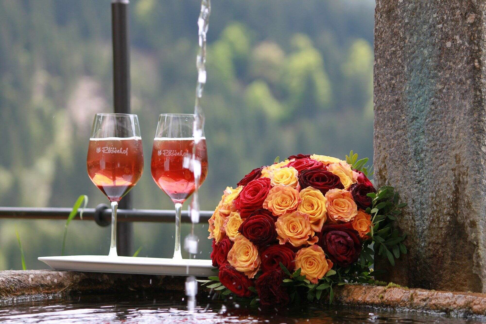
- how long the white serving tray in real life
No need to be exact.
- 229 mm
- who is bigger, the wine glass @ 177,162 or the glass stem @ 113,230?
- The wine glass
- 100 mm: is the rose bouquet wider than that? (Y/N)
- Y
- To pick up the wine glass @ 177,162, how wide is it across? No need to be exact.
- 79 mm
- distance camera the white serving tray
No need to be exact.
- 1097 mm
